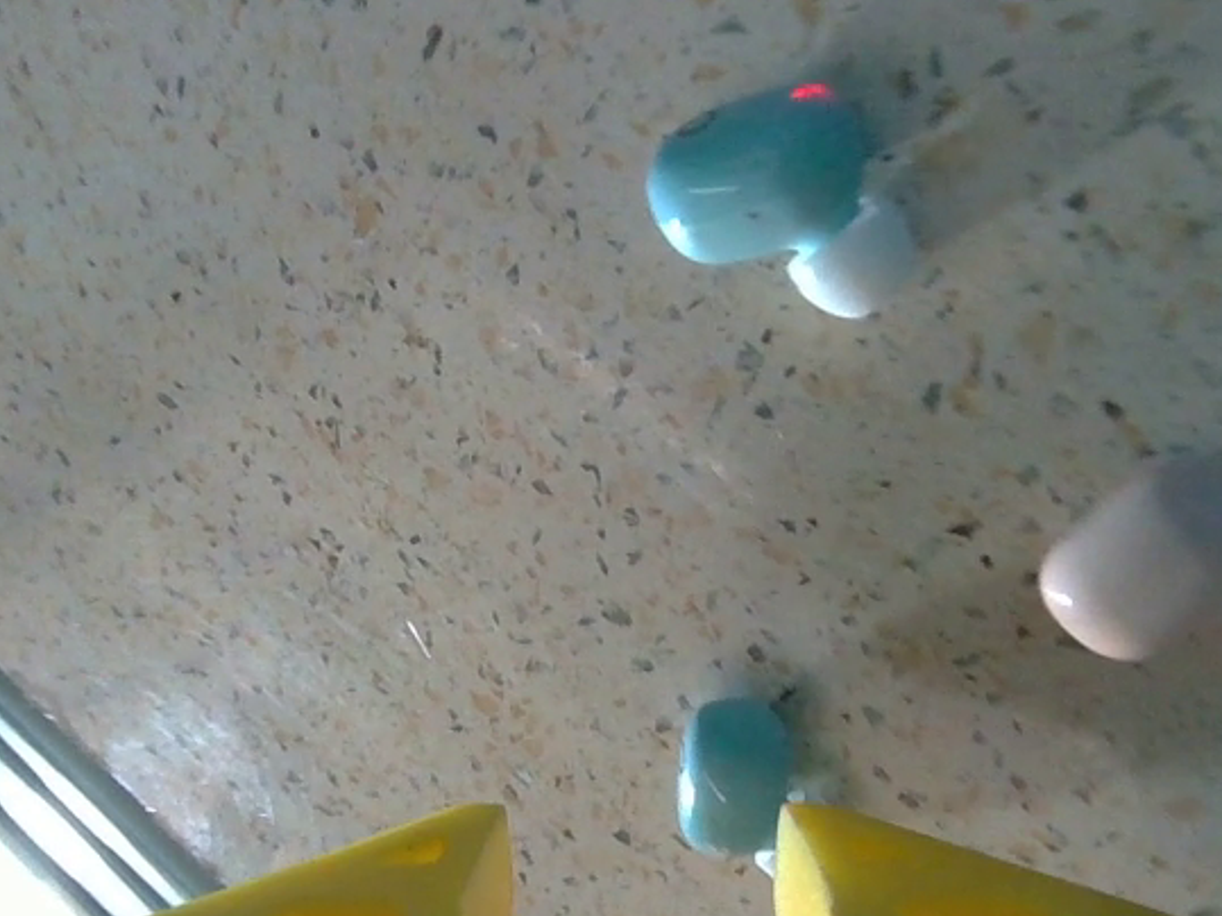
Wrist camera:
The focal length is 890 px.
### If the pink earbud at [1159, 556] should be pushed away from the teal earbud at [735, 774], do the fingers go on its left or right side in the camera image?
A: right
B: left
B

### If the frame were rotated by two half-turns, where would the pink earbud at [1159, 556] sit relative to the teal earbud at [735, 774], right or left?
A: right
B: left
A

